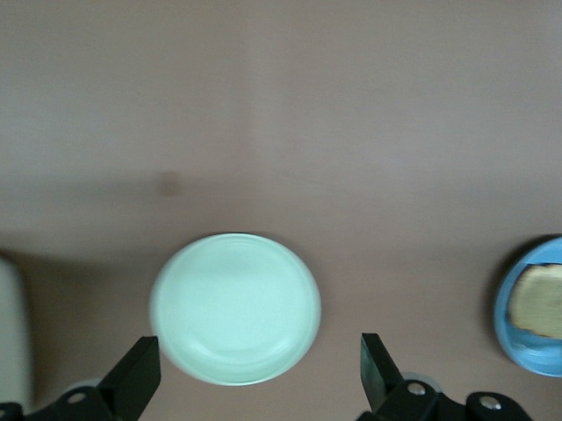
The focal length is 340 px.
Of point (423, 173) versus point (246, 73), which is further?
point (423, 173)

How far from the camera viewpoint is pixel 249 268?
0.425 metres

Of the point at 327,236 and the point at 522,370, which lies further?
the point at 522,370

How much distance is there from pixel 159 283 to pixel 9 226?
19.0 cm

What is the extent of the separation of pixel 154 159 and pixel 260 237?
15.7 cm

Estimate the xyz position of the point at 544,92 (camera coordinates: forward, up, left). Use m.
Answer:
(0.424, 0.153, -0.328)

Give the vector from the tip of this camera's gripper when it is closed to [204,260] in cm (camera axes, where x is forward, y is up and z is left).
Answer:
(25.2, 0.6, 8.7)

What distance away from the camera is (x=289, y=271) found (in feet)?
1.390

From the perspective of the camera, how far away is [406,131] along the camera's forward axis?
420mm

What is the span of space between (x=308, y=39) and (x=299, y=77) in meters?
0.045

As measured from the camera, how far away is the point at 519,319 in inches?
17.81

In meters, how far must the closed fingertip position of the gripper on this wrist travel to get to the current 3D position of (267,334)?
0.292

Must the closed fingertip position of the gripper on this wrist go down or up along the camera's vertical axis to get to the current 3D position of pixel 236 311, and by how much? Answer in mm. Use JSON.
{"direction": "down", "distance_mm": 62}

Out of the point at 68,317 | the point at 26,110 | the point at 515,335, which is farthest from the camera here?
the point at 515,335

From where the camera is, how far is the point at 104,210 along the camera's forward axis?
0.411 metres

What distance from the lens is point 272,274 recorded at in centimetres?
42.7

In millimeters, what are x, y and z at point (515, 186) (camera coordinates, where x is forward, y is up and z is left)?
(441, 37, -304)

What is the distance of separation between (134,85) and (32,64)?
113 millimetres

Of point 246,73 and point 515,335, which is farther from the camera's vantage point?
point 515,335

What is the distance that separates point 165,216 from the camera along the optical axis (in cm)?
41.7

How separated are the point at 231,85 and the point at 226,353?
33.5 cm

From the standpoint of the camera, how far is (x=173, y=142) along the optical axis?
0.404 metres

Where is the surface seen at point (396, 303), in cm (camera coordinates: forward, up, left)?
(45.6, -11.9, -15.1)

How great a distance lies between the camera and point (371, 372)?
0.425ft

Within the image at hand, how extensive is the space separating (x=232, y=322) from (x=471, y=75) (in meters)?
0.429

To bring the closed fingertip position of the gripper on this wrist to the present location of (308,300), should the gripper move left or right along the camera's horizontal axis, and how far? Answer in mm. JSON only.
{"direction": "right", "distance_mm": 42}

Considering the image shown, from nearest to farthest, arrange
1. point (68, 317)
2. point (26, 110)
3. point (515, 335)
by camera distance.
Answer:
point (26, 110) → point (68, 317) → point (515, 335)
